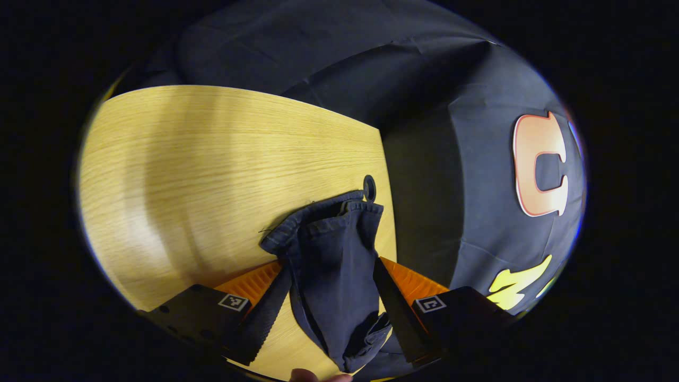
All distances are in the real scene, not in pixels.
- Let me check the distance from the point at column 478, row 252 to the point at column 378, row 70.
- Straight line: 55.2cm.
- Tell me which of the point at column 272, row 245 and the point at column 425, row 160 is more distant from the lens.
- The point at column 425, row 160 is further away.
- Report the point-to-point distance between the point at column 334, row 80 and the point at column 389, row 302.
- Somewhere around 50.3cm.
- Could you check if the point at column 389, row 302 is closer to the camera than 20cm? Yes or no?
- Yes
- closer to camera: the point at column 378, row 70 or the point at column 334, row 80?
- The point at column 378, row 70 is in front.
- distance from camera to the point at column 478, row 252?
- I'd estimate 28.0cm.
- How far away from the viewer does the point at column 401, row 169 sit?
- 37.6cm, roughly.
